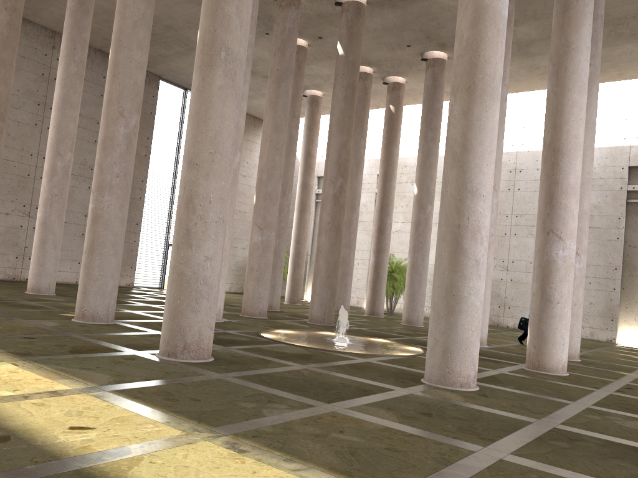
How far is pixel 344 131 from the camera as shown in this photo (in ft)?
56.7

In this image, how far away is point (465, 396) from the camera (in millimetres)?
7773

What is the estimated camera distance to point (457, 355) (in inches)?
327

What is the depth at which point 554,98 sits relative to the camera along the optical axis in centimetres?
1167

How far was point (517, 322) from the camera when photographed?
81.7 ft

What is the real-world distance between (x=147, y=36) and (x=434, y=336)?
29.4 ft

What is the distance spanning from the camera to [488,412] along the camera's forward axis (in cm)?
687

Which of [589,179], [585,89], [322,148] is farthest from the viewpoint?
[322,148]

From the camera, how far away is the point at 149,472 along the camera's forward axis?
12.5ft

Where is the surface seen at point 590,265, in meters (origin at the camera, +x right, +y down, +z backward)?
(11.49, 1.12, -23.40)

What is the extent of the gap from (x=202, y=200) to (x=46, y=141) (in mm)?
17867

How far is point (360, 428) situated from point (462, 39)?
6.34m

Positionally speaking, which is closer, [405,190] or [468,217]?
[468,217]

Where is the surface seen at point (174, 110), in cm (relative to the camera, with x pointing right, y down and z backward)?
(-738, -658, -2826)

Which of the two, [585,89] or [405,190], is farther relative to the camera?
[405,190]

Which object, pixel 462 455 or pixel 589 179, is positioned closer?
pixel 462 455

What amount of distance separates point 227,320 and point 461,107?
923 centimetres

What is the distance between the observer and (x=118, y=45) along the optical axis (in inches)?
468

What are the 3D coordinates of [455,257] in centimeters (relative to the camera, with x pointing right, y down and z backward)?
(209, 28, -844)

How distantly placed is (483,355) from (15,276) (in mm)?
18584

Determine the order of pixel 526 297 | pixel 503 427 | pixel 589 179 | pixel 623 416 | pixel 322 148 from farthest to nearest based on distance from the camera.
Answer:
pixel 322 148 → pixel 526 297 → pixel 589 179 → pixel 623 416 → pixel 503 427

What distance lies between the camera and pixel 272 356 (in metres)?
9.62

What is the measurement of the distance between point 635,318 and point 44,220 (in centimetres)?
2230
